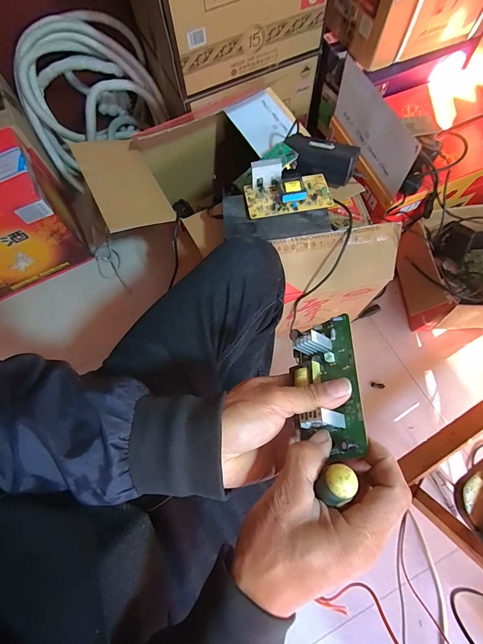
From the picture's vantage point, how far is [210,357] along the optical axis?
0.459m

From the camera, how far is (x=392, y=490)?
0.708ft

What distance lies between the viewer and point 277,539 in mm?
211

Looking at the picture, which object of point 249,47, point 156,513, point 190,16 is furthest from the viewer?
point 249,47

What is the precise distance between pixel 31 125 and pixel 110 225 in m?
0.573

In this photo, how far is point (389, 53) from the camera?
0.735 m

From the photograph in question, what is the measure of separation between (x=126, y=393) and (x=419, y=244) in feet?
2.437

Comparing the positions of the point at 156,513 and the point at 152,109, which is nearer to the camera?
the point at 156,513

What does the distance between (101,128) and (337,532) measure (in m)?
1.316

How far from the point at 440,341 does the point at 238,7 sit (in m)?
0.908

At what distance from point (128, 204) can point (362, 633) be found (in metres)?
1.009

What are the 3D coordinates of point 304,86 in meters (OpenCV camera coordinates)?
(0.173, -0.648, 0.886)

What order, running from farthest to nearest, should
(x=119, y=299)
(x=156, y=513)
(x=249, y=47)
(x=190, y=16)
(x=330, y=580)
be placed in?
(x=119, y=299) > (x=249, y=47) > (x=190, y=16) > (x=156, y=513) > (x=330, y=580)

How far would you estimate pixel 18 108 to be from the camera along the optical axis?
0.875m

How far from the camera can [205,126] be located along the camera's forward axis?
835 mm

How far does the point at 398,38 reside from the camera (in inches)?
27.92

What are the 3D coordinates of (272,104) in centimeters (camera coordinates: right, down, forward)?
(7.7, -53.6, 79.7)

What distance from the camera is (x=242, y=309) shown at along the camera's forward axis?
0.468 m

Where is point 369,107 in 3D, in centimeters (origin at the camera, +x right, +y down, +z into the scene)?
(27.1, -45.3, 68.1)

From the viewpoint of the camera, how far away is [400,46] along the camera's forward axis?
2.386 ft

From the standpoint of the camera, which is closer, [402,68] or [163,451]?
[163,451]

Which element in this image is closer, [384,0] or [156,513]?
[156,513]

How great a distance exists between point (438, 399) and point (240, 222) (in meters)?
0.668
